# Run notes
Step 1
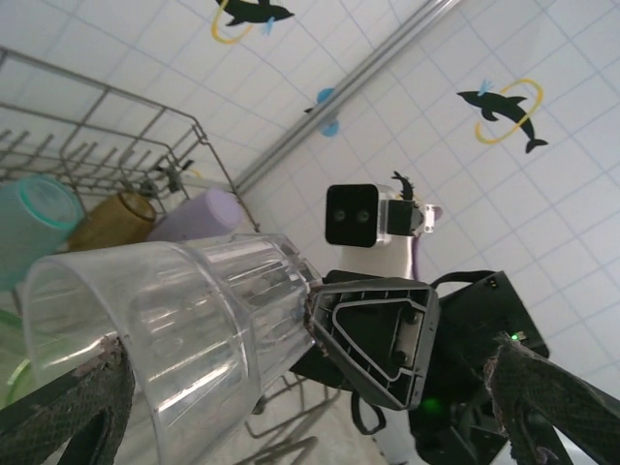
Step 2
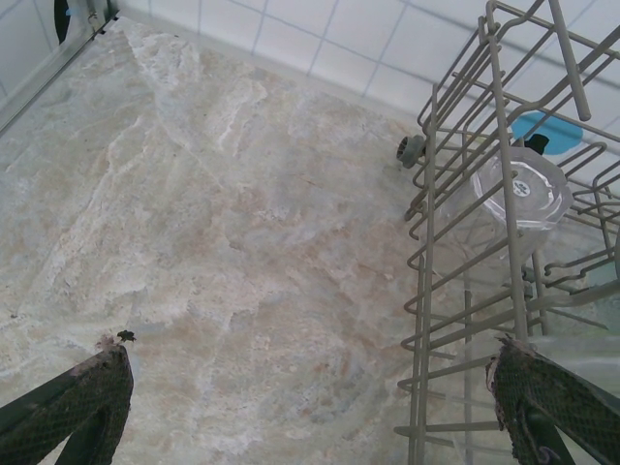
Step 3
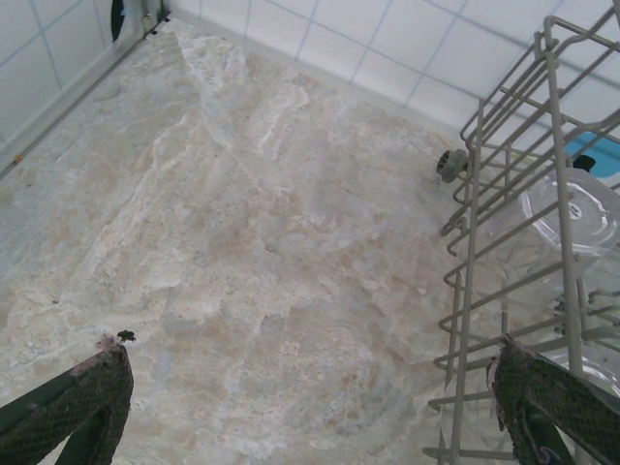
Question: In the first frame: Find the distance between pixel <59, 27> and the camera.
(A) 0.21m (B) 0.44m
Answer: B

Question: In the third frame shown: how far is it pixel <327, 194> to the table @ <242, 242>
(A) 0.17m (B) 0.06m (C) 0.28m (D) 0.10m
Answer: D

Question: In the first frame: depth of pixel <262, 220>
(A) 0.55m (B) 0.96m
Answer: B

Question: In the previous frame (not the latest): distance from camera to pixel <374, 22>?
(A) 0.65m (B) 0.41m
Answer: B

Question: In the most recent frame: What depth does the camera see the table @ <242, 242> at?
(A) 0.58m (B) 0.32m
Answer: B

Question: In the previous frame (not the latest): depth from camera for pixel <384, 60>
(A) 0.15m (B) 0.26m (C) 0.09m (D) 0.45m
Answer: D

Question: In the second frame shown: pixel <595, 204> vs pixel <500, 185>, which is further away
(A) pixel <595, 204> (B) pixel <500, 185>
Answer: A

